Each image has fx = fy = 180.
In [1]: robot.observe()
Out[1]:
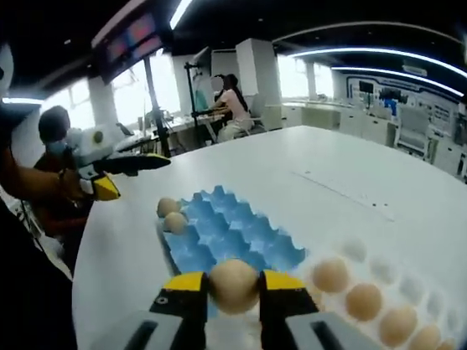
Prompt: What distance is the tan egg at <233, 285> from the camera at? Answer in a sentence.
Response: Its depth is about 92 mm.

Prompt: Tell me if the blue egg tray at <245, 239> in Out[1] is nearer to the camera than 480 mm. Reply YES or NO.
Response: YES

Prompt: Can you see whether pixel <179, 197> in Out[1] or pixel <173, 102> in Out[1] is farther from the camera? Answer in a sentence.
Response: My answer is pixel <173, 102> in Out[1].

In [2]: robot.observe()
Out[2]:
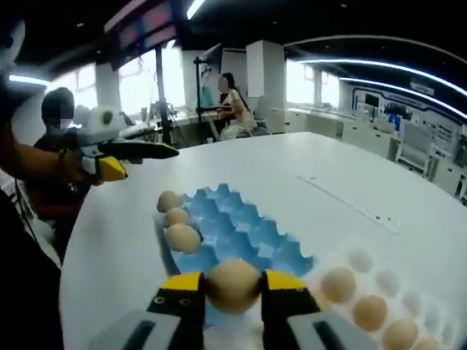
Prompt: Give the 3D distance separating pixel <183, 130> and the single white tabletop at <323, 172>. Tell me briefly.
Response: Around 2071 mm.

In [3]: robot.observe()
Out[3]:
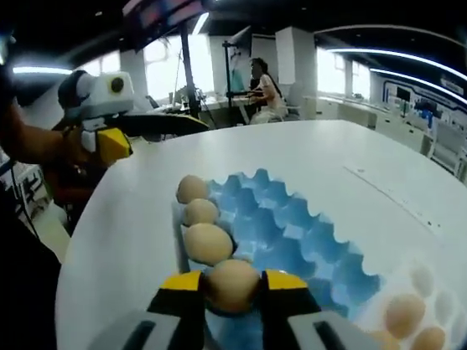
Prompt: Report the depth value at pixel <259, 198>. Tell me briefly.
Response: About 217 mm.

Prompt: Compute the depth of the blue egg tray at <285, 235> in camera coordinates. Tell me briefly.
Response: Estimated at 146 mm.

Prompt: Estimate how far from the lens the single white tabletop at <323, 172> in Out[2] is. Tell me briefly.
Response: 464 mm or so.

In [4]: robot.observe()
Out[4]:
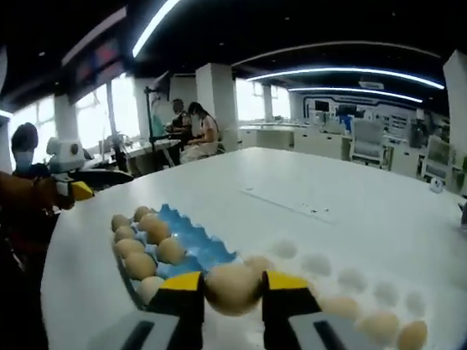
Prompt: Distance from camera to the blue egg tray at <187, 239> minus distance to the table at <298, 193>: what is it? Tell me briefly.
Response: About -195 mm.

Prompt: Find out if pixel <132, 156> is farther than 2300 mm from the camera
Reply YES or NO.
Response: NO

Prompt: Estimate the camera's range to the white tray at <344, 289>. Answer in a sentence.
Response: That's 133 mm.

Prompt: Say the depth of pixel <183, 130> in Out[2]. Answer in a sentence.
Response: I'd say 2220 mm.

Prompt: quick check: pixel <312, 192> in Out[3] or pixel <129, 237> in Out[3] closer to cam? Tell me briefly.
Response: Pixel <129, 237> in Out[3], by the look of it.

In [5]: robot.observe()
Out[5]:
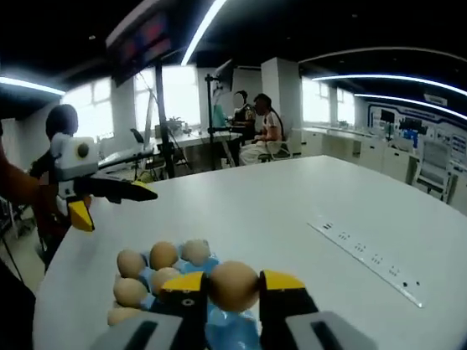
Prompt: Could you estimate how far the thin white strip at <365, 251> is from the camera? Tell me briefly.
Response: About 216 mm.

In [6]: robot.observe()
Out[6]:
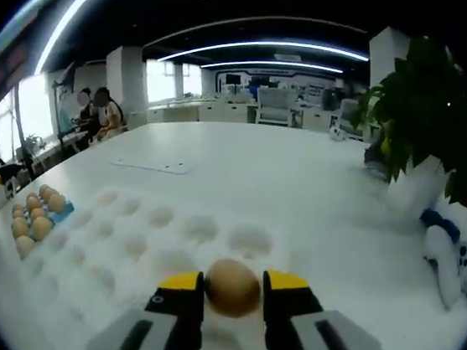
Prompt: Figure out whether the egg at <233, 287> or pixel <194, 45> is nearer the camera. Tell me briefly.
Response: The egg at <233, 287>.

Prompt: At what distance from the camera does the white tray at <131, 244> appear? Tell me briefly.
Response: Roughly 139 mm.

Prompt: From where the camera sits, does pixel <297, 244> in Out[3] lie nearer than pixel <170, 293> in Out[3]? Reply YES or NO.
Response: NO

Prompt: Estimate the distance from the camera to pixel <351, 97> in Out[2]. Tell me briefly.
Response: Close to 5549 mm.

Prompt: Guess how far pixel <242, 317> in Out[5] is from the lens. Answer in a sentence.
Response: The depth is 124 mm.

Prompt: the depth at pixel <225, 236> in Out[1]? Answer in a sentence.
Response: The depth is 231 mm.

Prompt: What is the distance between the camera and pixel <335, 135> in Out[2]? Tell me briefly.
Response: Roughly 3097 mm from the viewpoint.

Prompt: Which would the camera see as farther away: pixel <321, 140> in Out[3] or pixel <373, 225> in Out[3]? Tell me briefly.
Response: pixel <321, 140> in Out[3]

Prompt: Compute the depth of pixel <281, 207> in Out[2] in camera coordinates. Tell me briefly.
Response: 322 mm, roughly.

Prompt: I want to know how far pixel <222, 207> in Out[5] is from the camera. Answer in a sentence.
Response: The camera is 402 mm from pixel <222, 207> in Out[5].

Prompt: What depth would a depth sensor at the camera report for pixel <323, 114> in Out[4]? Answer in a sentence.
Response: Its depth is about 4862 mm.

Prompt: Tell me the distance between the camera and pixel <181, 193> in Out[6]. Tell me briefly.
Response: Estimated at 280 mm.

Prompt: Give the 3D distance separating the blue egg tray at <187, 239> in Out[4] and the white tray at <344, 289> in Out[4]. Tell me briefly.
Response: Approximately 230 mm.

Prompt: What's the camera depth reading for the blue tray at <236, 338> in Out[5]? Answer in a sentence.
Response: That's 109 mm.

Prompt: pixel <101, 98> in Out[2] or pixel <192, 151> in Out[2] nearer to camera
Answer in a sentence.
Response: Pixel <192, 151> in Out[2] is the nearer one.

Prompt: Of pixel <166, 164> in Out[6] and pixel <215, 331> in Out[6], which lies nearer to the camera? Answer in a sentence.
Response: It looks like pixel <215, 331> in Out[6] is nearer.

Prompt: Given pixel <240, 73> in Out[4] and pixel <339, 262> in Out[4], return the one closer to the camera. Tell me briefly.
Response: Going with pixel <339, 262> in Out[4].

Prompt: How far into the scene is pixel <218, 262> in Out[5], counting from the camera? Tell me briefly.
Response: Approximately 201 mm.

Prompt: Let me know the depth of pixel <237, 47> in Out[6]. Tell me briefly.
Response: 4826 mm or so.

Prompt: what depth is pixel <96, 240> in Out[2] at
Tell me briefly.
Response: Roughly 230 mm from the viewpoint.

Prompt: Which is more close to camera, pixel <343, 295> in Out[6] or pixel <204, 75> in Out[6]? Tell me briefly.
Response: Closer: pixel <343, 295> in Out[6]

